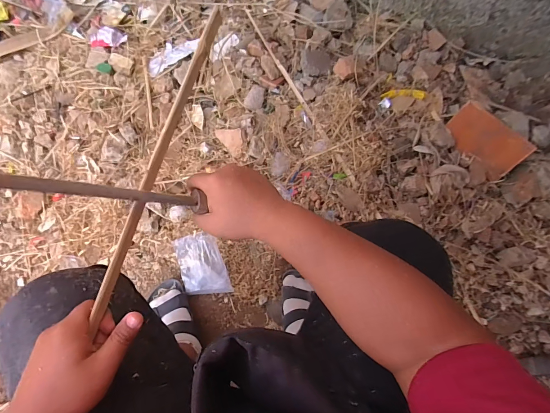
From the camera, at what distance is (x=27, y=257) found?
0.809 metres

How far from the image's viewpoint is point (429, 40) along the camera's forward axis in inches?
41.55

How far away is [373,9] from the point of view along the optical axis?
1.092 metres

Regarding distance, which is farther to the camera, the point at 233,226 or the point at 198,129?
the point at 198,129

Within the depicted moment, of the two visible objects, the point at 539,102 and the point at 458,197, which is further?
the point at 539,102

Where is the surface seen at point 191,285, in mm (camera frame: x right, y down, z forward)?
(-208, 199, 782)

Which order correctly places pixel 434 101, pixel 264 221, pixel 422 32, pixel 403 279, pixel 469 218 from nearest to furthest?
pixel 403 279 → pixel 264 221 → pixel 469 218 → pixel 434 101 → pixel 422 32

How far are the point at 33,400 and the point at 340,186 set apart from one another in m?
0.740

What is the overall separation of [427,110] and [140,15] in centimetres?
95.4

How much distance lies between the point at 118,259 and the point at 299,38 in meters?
0.940

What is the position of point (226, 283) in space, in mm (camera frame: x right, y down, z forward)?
(-121, 191, 782)

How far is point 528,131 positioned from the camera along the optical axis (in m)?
0.890

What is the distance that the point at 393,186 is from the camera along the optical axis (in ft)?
2.811

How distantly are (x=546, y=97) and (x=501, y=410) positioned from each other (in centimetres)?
116.2

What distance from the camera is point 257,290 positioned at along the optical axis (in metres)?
0.801

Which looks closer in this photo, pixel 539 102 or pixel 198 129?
pixel 198 129

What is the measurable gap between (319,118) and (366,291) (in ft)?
2.198

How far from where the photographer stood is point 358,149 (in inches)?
33.86

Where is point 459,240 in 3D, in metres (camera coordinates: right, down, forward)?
(0.482, 0.090, 0.845)

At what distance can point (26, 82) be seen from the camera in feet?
3.212

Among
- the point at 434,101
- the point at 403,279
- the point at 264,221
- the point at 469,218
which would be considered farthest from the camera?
the point at 434,101

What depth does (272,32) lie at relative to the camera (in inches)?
41.50

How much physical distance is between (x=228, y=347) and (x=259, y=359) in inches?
1.43
